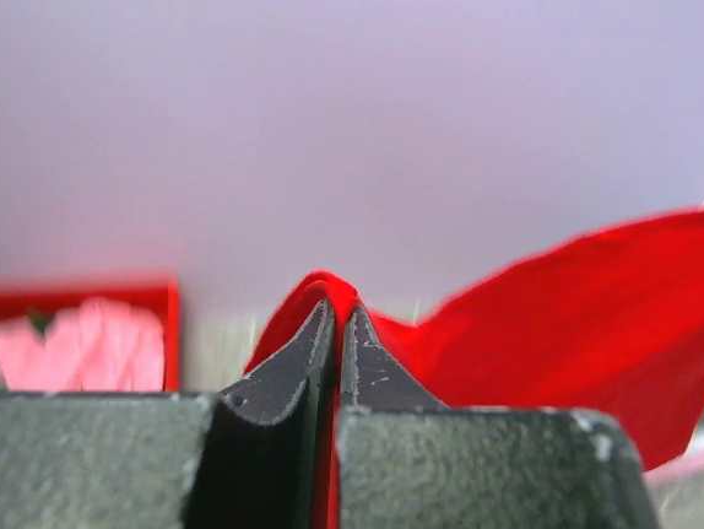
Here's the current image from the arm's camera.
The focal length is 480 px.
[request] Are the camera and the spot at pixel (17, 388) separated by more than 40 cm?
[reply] Yes.
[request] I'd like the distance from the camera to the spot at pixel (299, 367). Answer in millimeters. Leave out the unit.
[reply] 93
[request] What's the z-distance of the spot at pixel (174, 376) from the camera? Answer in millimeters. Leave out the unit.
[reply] 586
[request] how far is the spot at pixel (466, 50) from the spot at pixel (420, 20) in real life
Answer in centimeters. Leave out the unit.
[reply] 7.3
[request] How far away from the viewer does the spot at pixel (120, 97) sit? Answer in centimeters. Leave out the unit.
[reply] 50.6
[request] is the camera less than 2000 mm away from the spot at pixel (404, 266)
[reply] Yes.
